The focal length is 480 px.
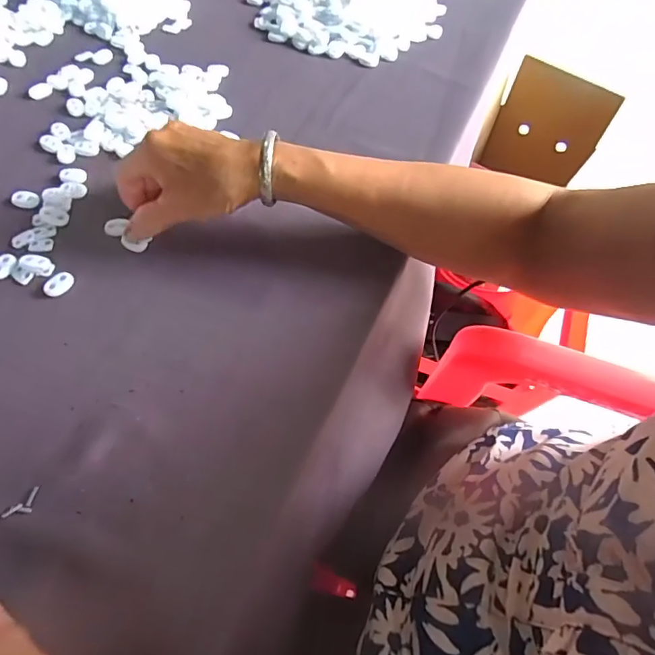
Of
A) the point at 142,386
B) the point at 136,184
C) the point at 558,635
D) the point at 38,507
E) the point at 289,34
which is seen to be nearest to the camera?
the point at 558,635

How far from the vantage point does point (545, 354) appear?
0.399m

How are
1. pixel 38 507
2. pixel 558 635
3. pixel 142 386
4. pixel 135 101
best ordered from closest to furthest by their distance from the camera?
pixel 558 635 < pixel 38 507 < pixel 142 386 < pixel 135 101

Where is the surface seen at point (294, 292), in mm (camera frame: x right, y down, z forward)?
(-26, -29, 391)

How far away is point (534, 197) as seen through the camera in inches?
14.01

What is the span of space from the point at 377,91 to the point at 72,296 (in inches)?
14.85

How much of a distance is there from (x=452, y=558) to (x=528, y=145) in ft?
3.496

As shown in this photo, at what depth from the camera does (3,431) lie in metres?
0.319

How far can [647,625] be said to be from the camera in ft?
0.643

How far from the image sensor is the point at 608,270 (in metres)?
0.321

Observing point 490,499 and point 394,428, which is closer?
point 490,499

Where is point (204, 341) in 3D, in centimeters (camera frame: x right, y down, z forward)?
(-9.0, 1.1, 35.5)

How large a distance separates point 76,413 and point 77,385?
21mm

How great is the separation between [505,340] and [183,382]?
260 millimetres

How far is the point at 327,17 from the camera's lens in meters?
0.573

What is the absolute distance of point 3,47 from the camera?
529 mm

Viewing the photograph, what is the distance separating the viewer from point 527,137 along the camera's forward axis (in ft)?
3.632

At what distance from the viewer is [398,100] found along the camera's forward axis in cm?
53.4

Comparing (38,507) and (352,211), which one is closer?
(38,507)

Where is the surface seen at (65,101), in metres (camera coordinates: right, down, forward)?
(-0.265, -0.229, 0.490)

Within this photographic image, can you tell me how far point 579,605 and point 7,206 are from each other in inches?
19.36

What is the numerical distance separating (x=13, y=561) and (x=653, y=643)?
0.320 metres

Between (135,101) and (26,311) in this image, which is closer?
(26,311)
